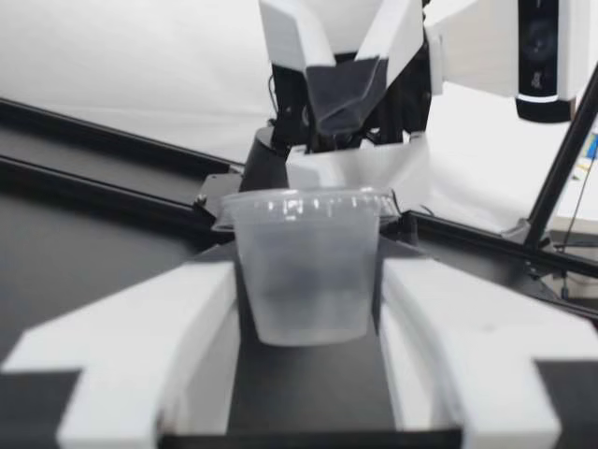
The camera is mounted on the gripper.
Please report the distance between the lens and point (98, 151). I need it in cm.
67.5 centimetres.
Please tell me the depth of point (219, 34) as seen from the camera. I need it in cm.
79.1 centimetres.
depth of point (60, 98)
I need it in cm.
78.7 centimetres.
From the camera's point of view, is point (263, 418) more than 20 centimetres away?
Yes.
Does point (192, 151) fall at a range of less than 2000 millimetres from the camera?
Yes.
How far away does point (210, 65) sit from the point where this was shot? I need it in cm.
80.7 centimetres.
